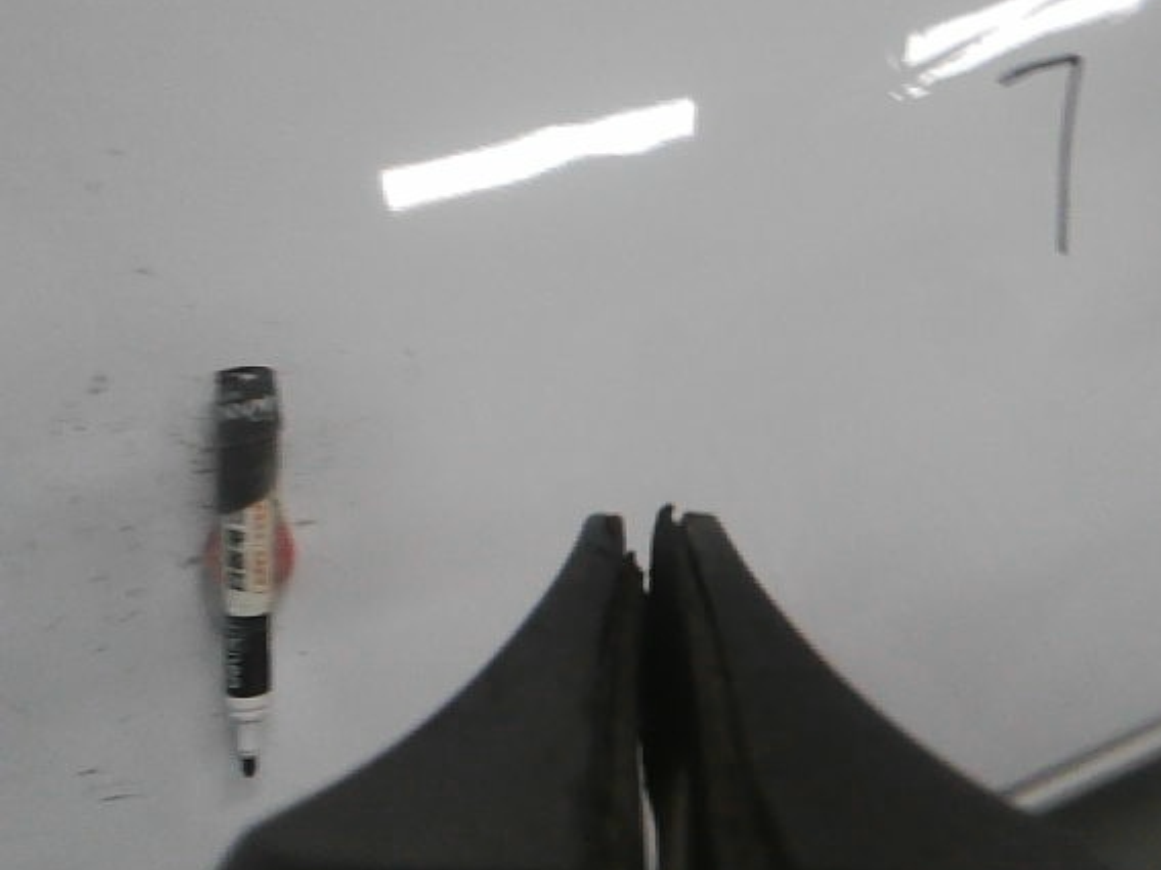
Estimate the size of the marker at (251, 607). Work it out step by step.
Actual span ≈ 14.4 cm
Edges: (248, 367), (254, 772)
Span in pixels = √((254 - 248)² + (772 - 367)²) = 405 px
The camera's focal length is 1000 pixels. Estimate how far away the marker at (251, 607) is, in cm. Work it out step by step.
Distance from the camera = focal length × actual span / span in pixels = 1000 × 14.4 / 405 = 35.6 cm
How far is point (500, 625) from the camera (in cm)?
39.1
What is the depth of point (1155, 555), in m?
0.472
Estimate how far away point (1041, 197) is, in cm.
43.6
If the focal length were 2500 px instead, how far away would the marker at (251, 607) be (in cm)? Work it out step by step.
Distance from the camera = focal length × actual span / span in pixels = 2500 × 14.4 / 405 = 88.9 cm
